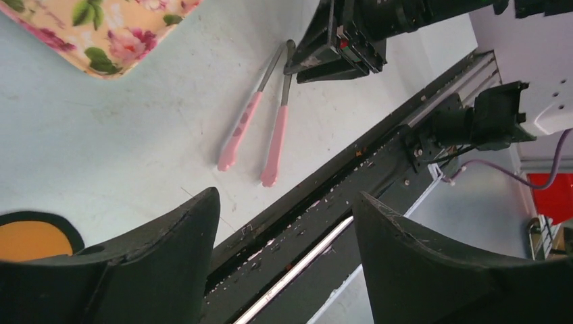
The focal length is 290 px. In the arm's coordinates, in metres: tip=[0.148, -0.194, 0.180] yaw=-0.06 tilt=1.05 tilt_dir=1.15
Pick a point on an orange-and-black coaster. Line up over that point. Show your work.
Orange-and-black coaster: pixel (38, 234)
Where the gripper would land: (195, 189)
Gap right in the picture ≈ -0.124 m
Gap up in the picture ≈ -0.034 m
Picture right, in the arm's axes = (cos(yaw), sin(yaw)) = (cos(-0.06), sin(-0.06)) = (0.998, -0.060)
Picture up, in the arm's axes = (-sin(yaw), cos(yaw)) = (0.060, 0.998)
Move = gap right × picture right + gap up × picture up = -0.124 × (0.998, -0.060) + (-0.034) × (0.060, 0.998) = (-0.126, -0.026) m
Goal = tip + move = (0.148, -0.194) + (-0.126, -0.026) = (0.022, -0.220) m
Length of the move = √((-0.126)² + (-0.026)²) = 0.129 m
Already lined up (within 0.02 m)? 0.129 ≥ 0.02, so no
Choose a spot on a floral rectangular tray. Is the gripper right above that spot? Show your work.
Floral rectangular tray: pixel (102, 33)
Where the gripper would land: (195, 189)
Gap right in the picture ≈ -0.087 m
Gap up in the picture ≈ 0.141 m
Picture right, in the arm's axes = (cos(yaw), sin(yaw)) = (cos(-0.06), sin(-0.06)) = (0.998, -0.060)
Picture up, in the arm's axes = (-sin(yaw), cos(yaw)) = (0.060, 0.998)
Move = gap right × picture right + gap up × picture up = -0.087 × (0.998, -0.060) + 0.141 × (0.060, 0.998) = (-0.078, 0.146) m
Goal = tip + move = (0.148, -0.194) + (-0.078, 0.146) = (0.070, -0.048) m
Length of the move = √((-0.078)² + 0.146²) = 0.166 m
Lined up (within 0.02 m)? 0.166 ≥ 0.02, so no
